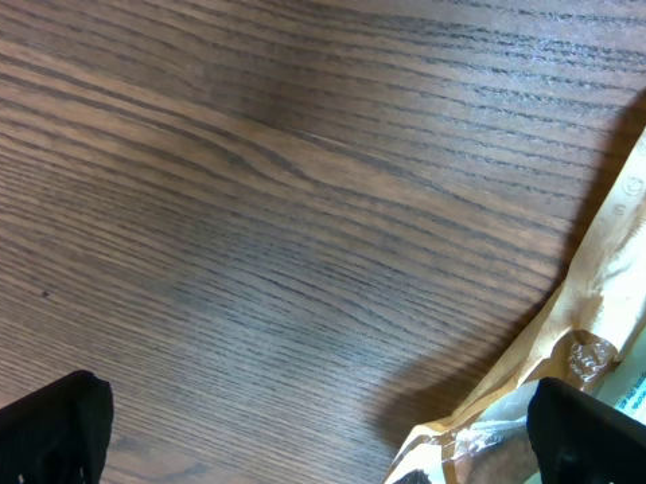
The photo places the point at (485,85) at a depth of 13.7 centimeters.
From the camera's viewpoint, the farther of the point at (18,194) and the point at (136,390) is the point at (136,390).
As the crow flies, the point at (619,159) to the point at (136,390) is 21.1 centimeters.
